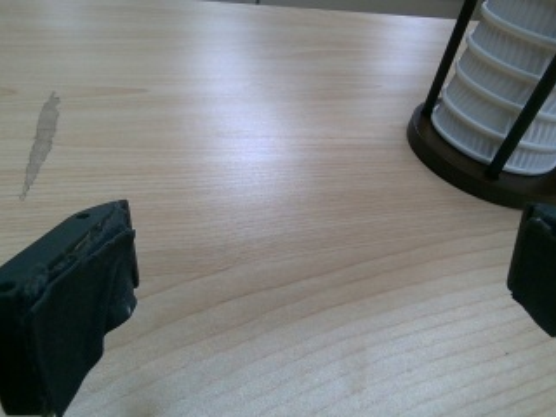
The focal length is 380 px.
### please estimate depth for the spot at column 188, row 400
11.4 centimetres

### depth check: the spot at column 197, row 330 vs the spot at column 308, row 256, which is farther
the spot at column 308, row 256

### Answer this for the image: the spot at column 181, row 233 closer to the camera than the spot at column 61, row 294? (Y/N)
N

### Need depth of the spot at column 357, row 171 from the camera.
21.2 centimetres

